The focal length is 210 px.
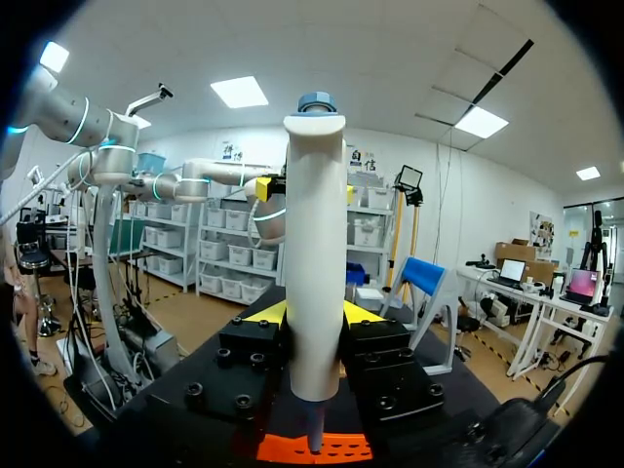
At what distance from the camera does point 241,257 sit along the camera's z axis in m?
2.357

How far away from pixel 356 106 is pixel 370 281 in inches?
83.13

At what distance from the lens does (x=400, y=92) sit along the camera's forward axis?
1.720 meters

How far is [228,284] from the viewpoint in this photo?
228.8cm

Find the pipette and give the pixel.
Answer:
[315, 243]

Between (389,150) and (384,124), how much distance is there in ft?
1.302

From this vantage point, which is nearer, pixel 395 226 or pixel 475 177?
pixel 395 226

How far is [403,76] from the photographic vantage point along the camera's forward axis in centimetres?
145.9

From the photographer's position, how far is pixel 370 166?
8.888 feet

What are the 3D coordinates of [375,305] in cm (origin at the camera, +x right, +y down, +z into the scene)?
(25.8, 33.5, 82.5)

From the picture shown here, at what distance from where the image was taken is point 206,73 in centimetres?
154.5

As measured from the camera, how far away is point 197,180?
699mm

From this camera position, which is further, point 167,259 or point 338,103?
point 167,259

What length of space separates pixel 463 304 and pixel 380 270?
1.212 m

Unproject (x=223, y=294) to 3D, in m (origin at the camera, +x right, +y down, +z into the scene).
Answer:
(-1.167, 0.839, 2.316)

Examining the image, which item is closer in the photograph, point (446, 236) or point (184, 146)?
point (446, 236)

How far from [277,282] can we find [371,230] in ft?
3.949

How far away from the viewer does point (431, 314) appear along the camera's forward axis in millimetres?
355
